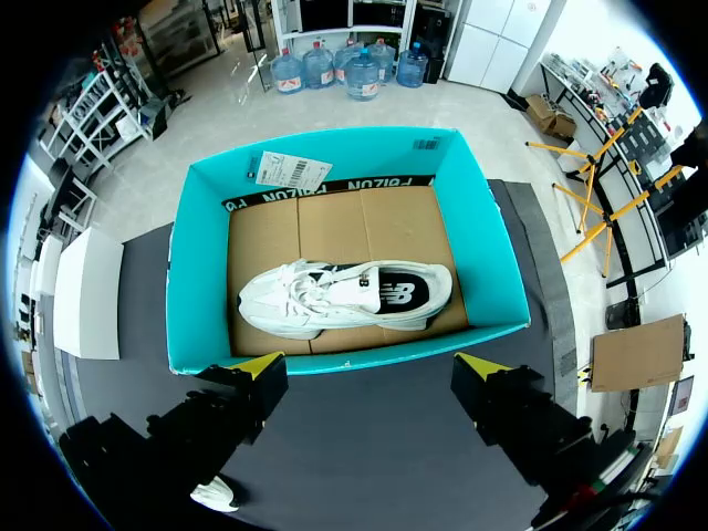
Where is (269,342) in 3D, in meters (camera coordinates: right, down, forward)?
(-0.156, 0.108, 0.324)

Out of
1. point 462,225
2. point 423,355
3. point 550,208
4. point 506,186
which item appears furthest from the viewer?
point 550,208

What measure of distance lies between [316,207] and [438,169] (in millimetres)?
225

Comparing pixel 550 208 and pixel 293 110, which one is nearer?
pixel 550 208

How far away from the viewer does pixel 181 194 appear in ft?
0.729

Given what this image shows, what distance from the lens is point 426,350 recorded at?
8.15 inches

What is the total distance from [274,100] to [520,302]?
7.718 ft

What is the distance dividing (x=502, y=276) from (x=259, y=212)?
1.315 ft

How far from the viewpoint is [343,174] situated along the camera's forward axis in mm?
352

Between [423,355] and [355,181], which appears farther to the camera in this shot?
[355,181]

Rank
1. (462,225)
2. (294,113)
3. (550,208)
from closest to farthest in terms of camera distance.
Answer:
(462,225) → (550,208) → (294,113)

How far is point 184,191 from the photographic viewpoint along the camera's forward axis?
0.743 ft

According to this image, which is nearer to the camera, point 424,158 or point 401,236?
point 424,158

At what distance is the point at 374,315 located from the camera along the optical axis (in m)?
0.245

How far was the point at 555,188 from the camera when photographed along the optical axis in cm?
145.9

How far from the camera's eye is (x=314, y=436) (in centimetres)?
29.3

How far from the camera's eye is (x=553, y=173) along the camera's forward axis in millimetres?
1530

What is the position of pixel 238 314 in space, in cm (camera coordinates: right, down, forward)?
(-21.6, 6.9, 33.2)

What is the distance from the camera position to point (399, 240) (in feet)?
1.262

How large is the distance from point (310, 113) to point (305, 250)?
1732mm

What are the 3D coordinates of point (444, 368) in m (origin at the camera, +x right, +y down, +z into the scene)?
(0.117, 0.154, 0.335)

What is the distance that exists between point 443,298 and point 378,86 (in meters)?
2.068

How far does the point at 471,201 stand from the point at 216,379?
33.1 cm
